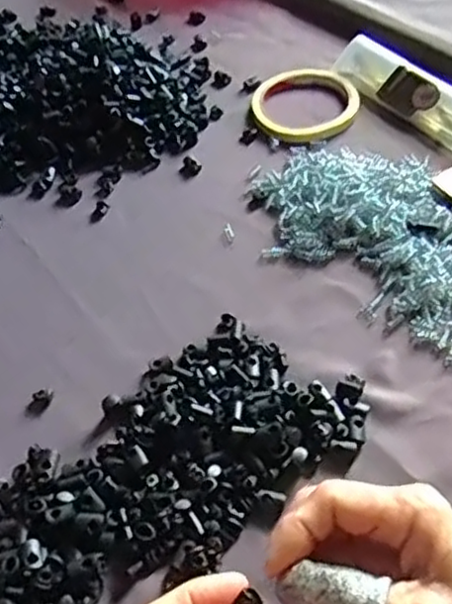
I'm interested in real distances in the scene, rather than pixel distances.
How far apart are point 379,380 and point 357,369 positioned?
0.01 metres

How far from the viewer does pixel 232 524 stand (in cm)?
35.6

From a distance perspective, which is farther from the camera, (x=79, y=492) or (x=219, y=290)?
(x=219, y=290)

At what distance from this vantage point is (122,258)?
0.48 metres

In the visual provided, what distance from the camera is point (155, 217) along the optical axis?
51.0cm

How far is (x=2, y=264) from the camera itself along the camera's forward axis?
19.02 inches

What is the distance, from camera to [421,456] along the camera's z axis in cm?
37.9

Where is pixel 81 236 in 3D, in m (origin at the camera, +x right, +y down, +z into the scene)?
(-0.105, -0.048, 0.499)

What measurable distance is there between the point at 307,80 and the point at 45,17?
0.29 meters

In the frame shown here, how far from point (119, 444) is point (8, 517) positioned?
0.07 meters

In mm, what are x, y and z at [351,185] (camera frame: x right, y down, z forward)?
(92, -85, 496)

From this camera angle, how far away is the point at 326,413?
0.39 meters

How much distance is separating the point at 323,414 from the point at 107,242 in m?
0.20

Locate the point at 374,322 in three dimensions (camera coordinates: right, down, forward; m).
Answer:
(0.096, 0.013, 0.440)

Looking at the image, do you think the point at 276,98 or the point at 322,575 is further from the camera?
the point at 276,98

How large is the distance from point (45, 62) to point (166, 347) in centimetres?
29.9

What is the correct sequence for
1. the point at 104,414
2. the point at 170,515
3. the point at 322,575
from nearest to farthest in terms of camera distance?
the point at 322,575, the point at 170,515, the point at 104,414

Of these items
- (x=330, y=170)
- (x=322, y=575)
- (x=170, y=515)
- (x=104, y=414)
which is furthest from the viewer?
(x=330, y=170)

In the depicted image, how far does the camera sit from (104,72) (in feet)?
1.83

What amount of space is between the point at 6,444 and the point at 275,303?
18.5 cm

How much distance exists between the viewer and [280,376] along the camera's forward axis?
1.346 feet

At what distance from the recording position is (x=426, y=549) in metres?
0.28

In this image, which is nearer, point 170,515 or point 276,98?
point 170,515
